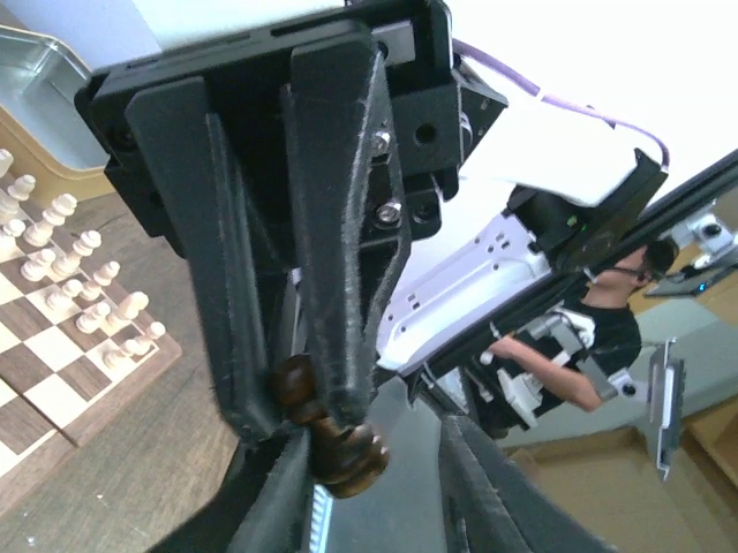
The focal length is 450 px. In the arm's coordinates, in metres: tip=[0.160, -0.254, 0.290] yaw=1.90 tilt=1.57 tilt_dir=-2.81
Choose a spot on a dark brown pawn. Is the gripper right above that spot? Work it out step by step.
Dark brown pawn: at (349, 457)
Spot straight below the gripper: below the picture
Error right in the picture ≈ -0.007 m
Error up in the picture ≈ -0.008 m (as if seen from straight overhead; perspective puts the point's pixel above the landing spot)
Picture right, in the arm's axes = (cos(yaw), sin(yaw)) = (cos(1.90), sin(1.90)) = (-0.323, 0.946)
Picture up, in the arm's axes = (-sin(yaw), cos(yaw)) = (-0.946, -0.323)
Move = error right × picture right + error up × picture up = -0.007 × (-0.323, 0.946) + (-0.008) × (-0.946, -0.323) = (0.010, -0.004) m
Goal = tip + move = (0.160, -0.254) + (0.010, -0.004) = (0.170, -0.258) m
Distance to move = √(0.010² + (-0.004)²) = 0.011 m
Lined up (within 0.02 m)? 0.011 < 0.02, so yes
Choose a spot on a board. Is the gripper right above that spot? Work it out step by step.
Board: at (60, 394)
Spot straight below the gripper: below the picture
Error right in the picture ≈ -0.047 m
Error up in the picture ≈ 0.180 m
Picture right, in the arm's axes = (cos(yaw), sin(yaw)) = (cos(1.90), sin(1.90)) = (-0.323, 0.946)
Picture up, in the arm's axes = (-sin(yaw), cos(yaw)) = (-0.946, -0.323)
Move = error right × picture right + error up × picture up = -0.047 × (-0.323, 0.946) + 0.180 × (-0.946, -0.323) = (-0.155, -0.103) m
Goal = tip + move = (0.160, -0.254) + (-0.155, -0.103) = (0.005, -0.357) m
Distance to move = √((-0.155)² + (-0.103)²) = 0.186 m
Lined up (within 0.02 m)? 0.186 ≥ 0.02, so no
